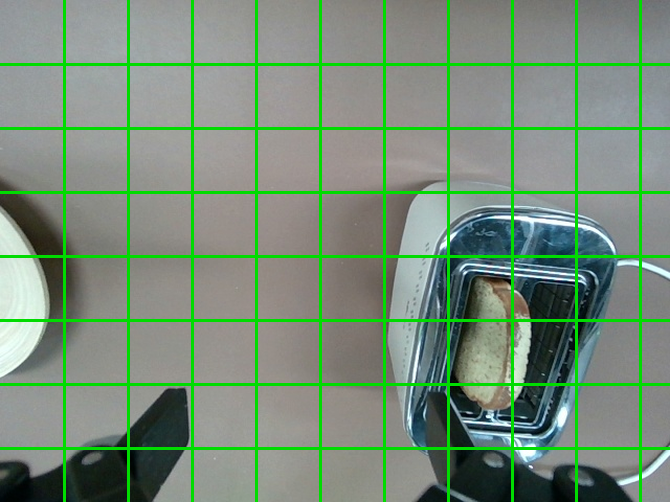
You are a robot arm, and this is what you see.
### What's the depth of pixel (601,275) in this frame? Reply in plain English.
It's about 32.4 cm away.

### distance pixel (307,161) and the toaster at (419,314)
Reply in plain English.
Close to 23.0 cm.

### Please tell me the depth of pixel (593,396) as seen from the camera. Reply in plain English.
I'd say 56.7 cm.

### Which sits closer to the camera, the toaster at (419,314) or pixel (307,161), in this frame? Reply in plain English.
Going with the toaster at (419,314).

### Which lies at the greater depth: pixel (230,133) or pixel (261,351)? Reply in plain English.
That's pixel (261,351).

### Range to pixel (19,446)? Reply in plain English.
60.9 cm from the camera.

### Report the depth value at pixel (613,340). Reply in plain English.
Roughly 54.0 cm from the viewpoint.

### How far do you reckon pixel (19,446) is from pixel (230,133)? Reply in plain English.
I get 57.8 cm.

